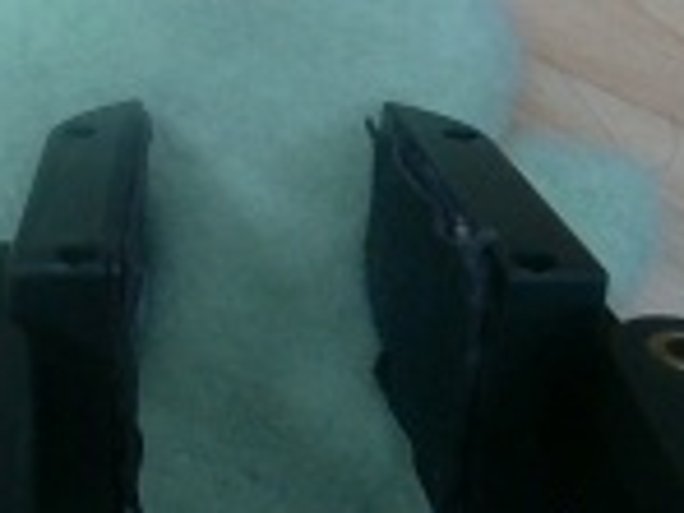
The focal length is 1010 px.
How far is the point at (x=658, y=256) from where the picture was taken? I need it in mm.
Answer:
133
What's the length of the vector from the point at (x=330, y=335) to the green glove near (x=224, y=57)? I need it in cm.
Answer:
2.9
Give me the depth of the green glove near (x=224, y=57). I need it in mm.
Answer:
98
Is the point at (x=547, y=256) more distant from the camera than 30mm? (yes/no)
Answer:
Yes
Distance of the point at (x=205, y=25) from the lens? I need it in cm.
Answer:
9.8
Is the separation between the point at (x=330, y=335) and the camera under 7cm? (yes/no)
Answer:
No
